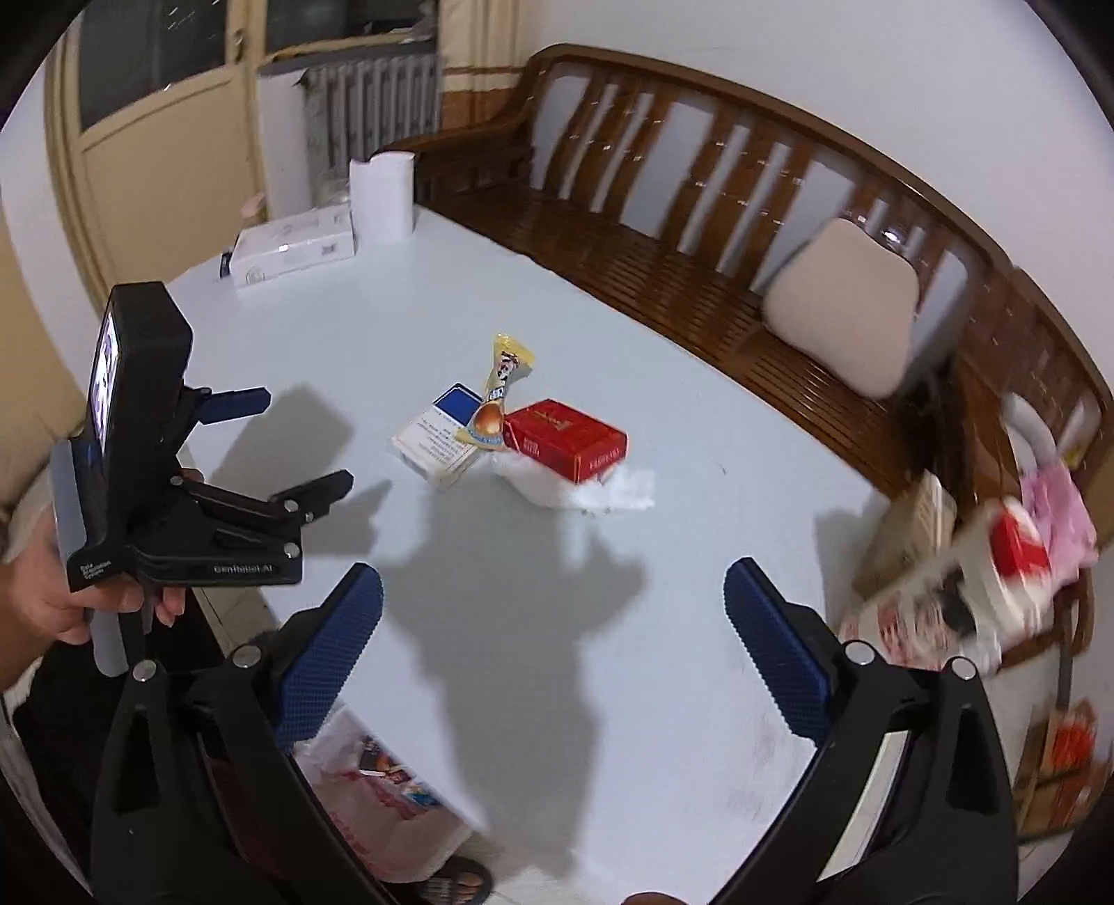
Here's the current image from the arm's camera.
If I put my fingers on the left side of the white tissue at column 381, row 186, from the camera's view, are they between the white tissue and the red cigarette pack?
1) yes
2) no
Answer:
2)
Lowering the maximum range of a depth filter until one of the red cigarette pack or the white tissue is dropped, which goes first?
1) the red cigarette pack
2) the white tissue
Answer:
2)
Which side edge, left or right, would the white tissue leave the frame through if it took the shortest horizontal path out?
1) left
2) right
Answer:
1)
Would the centre of the photo get closer to the white box at column 315, row 237 if the white box at column 315, row 237 were nudged slightly leftward?
1) no
2) yes
Answer:
1)
